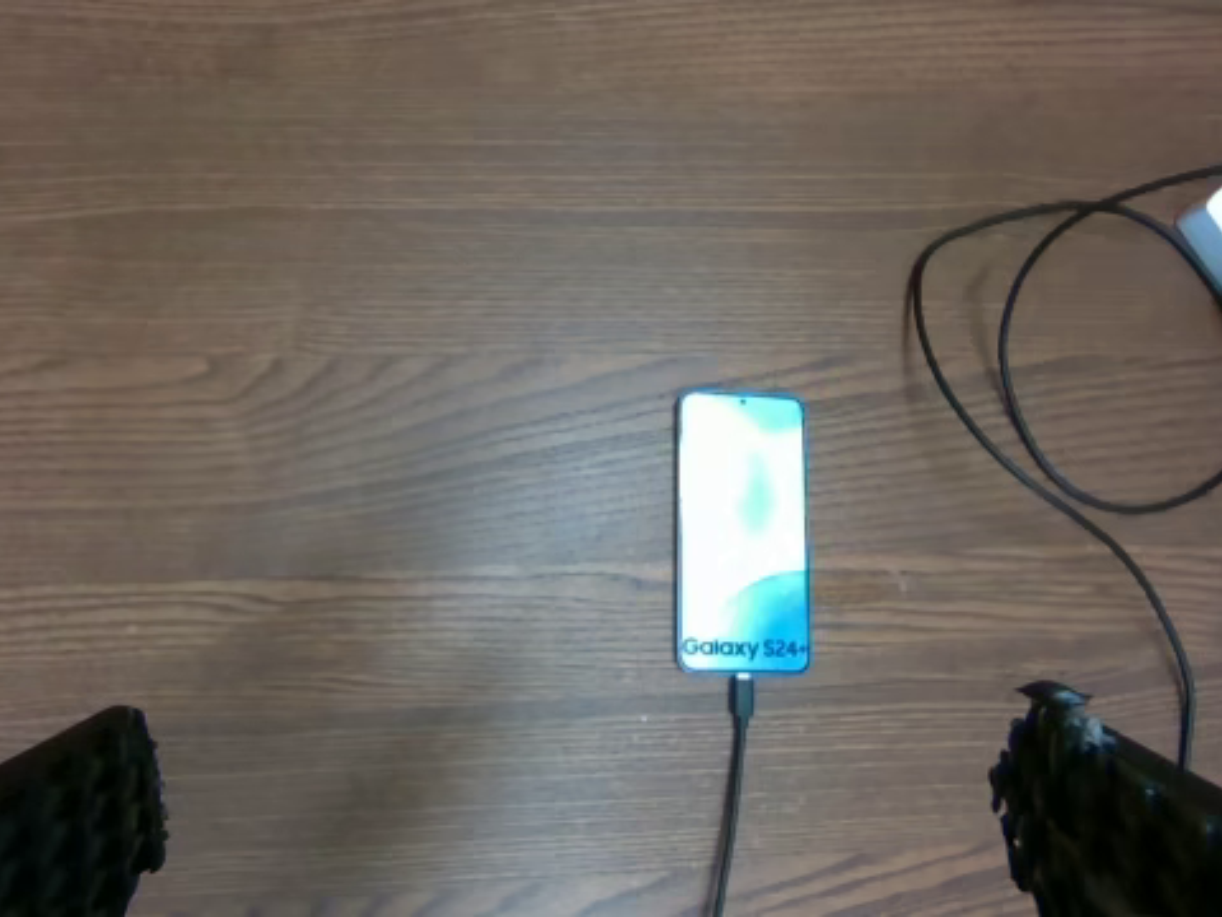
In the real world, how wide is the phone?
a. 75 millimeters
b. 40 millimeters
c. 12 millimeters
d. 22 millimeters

a

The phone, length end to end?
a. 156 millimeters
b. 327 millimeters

a

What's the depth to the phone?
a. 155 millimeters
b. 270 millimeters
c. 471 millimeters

c

